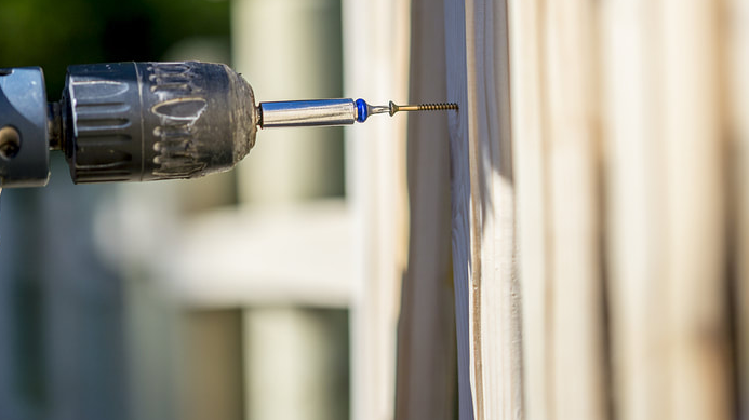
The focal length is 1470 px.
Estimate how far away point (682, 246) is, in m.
0.33
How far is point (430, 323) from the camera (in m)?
0.51
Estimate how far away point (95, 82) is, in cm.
43.1
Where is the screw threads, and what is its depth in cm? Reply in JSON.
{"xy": [422, 107], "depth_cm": 45.5}
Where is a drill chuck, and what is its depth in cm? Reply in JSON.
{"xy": [154, 120], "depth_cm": 43.3}
